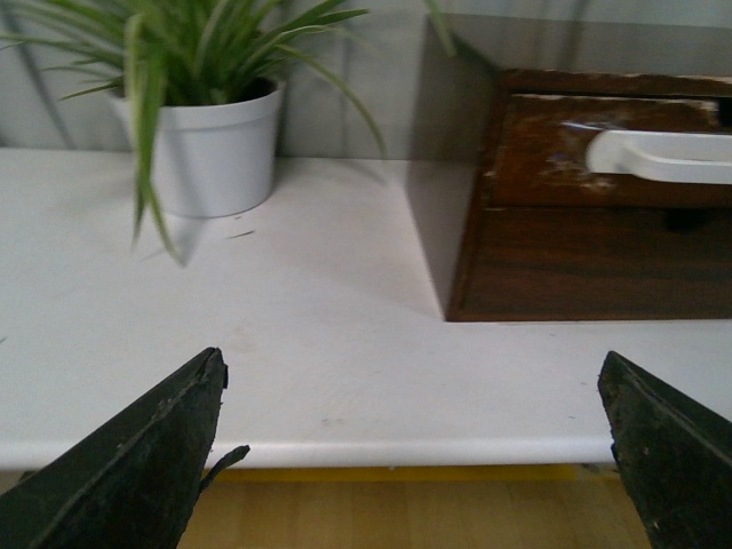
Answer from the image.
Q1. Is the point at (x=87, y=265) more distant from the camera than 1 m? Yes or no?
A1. No.

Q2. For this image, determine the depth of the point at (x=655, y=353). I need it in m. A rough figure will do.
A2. About 0.39 m.

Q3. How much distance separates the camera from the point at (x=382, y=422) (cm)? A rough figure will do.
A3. About 32 cm.

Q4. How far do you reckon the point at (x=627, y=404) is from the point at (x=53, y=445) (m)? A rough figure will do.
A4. About 0.34 m.

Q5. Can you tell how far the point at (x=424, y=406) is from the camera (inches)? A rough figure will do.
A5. About 13 in.

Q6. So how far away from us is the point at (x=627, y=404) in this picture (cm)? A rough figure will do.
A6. About 9 cm.

